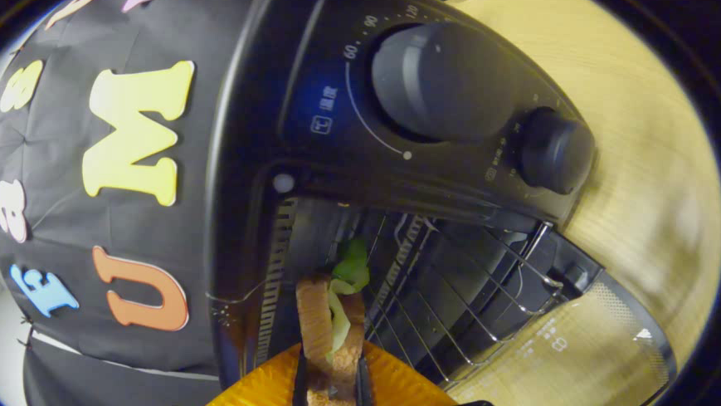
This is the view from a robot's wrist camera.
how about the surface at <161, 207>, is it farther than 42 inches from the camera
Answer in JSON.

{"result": false}

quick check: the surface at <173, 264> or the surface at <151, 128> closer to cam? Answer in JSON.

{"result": "surface at <151, 128>"}

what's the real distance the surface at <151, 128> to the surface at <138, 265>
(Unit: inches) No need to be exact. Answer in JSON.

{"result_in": 16}

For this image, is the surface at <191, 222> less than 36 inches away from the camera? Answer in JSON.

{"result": true}

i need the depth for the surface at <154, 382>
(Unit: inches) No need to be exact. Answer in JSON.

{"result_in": 20}

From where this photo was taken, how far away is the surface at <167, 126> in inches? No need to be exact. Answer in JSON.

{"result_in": 18}

